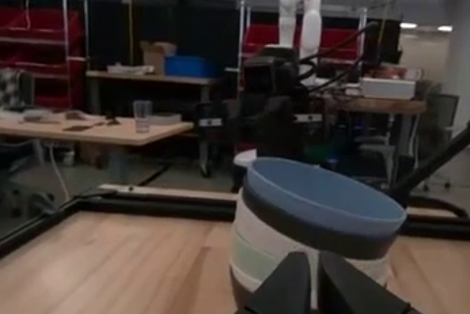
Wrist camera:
Lining my fingers up with the blue bowl seen at (323, 210) takes a sideways move of 2.3 cm right.
From the viewpoint of this photo, the blue bowl seen at (323, 210) is 33.9 cm away.
